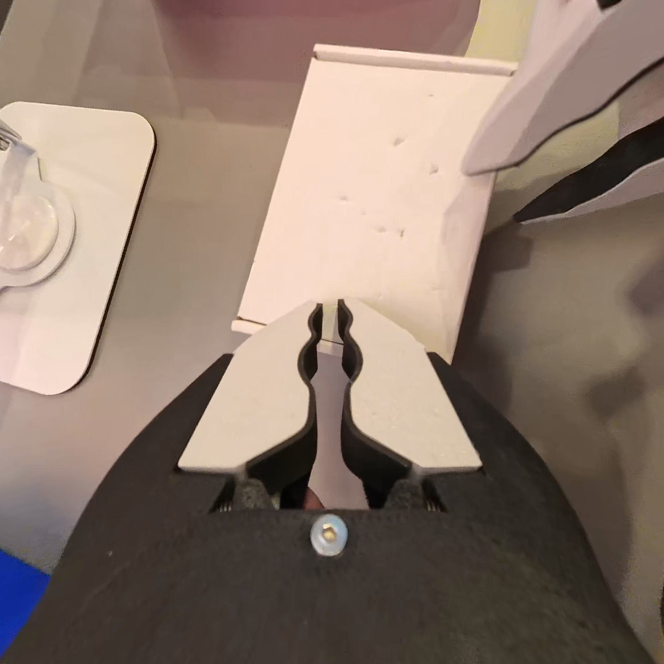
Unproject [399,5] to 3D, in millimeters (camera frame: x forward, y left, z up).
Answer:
(213, -49, 238)

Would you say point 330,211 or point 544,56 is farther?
point 330,211

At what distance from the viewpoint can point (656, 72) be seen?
106 mm

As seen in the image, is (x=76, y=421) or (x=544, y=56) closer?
(x=544, y=56)

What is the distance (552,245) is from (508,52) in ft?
0.45

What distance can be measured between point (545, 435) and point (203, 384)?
0.18 metres

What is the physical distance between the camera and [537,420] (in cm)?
17.2

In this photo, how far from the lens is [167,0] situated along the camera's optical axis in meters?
0.25

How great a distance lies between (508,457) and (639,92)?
0.479 ft

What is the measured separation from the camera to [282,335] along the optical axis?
10.2 cm

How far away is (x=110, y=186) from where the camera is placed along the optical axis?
231mm

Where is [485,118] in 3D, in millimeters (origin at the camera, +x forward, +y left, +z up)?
(110, -57, 79)

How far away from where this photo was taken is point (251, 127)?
0.22m

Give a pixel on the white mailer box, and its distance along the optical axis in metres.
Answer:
(364, 201), 0.144 metres

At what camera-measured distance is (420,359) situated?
0.301ft

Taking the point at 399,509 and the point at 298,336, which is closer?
the point at 399,509

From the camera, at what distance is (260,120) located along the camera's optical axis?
0.22m
